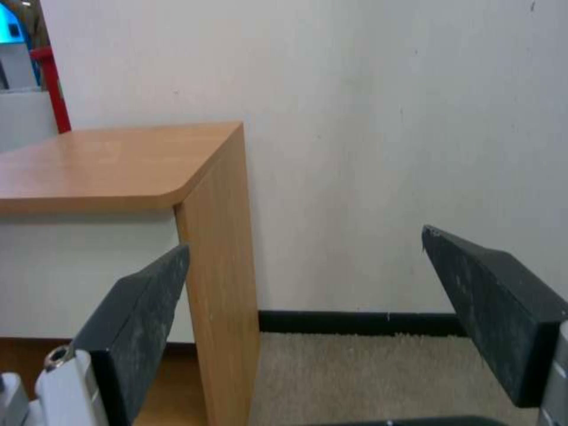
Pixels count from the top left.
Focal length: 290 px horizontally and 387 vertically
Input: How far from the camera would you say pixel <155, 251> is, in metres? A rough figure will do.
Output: 0.36 metres
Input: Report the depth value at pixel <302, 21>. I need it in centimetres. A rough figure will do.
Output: 60 centimetres
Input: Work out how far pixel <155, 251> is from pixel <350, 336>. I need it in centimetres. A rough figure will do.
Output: 60 centimetres
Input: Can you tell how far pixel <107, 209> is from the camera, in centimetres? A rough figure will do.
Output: 33 centimetres
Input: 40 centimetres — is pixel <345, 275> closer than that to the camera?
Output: nope
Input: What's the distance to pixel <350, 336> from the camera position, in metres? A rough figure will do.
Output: 0.80 metres
